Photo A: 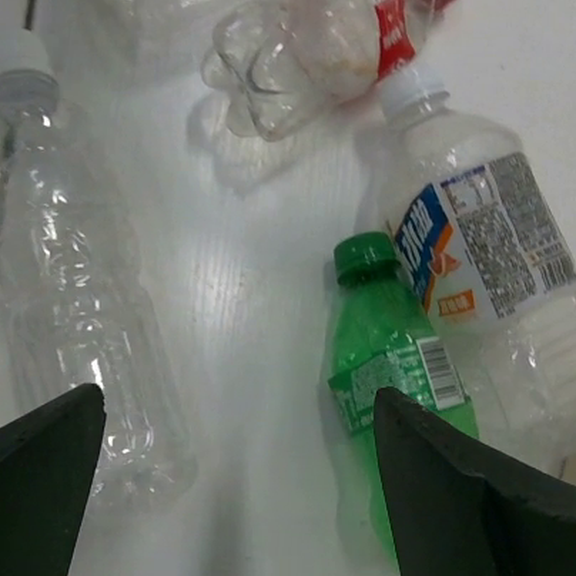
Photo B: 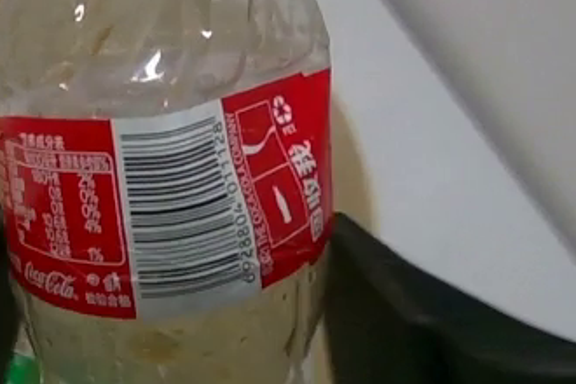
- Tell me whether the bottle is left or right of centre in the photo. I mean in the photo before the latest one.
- Left
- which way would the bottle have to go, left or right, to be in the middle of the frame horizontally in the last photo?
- Right
